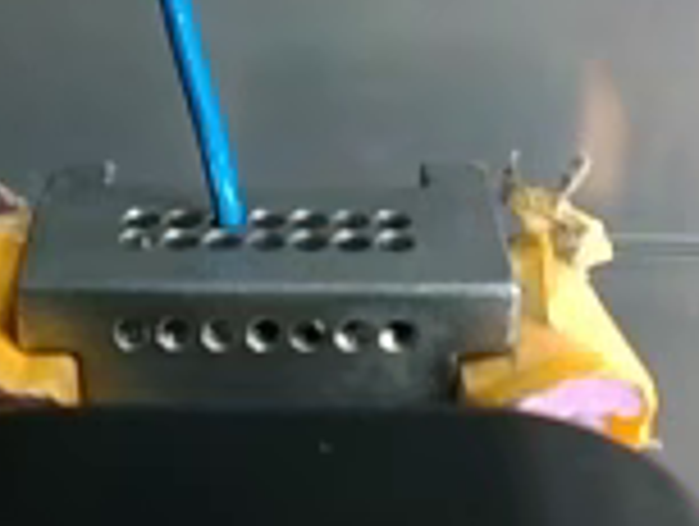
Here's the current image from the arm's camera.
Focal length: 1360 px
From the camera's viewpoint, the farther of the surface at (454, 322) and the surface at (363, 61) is the surface at (363, 61).
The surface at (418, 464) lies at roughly 3 inches from the camera.
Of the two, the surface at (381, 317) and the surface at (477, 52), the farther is the surface at (477, 52).
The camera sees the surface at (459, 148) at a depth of 9 inches.
